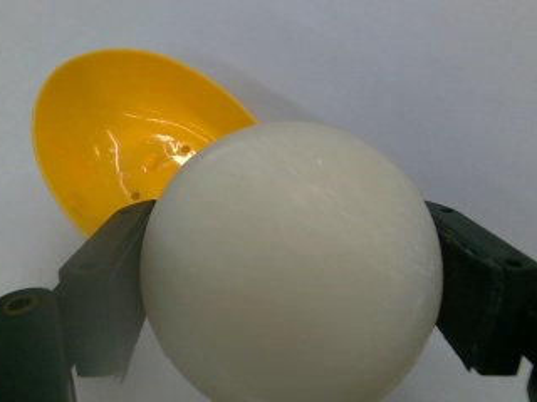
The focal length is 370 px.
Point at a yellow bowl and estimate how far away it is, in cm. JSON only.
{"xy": [130, 113], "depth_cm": 16.9}
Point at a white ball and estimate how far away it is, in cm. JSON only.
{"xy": [348, 297], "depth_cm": 7.1}
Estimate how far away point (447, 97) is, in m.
0.193
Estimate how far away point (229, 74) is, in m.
0.214
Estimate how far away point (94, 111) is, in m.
0.165
